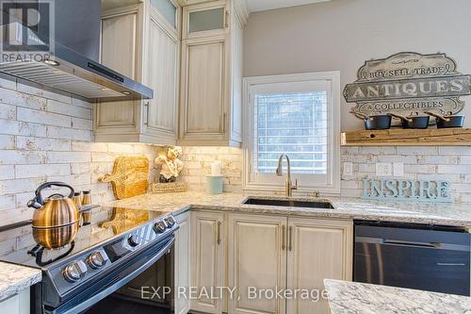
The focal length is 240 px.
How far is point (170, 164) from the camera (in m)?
2.406
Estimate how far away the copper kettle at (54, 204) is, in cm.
116.4
